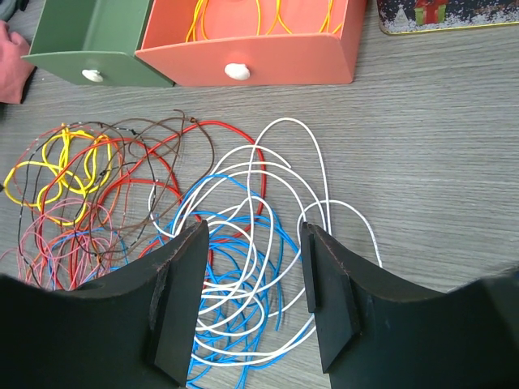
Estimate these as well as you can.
fingertips to the green tray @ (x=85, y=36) along approach axis: 34.9 centimeters
required lateral move for the green tray: Left
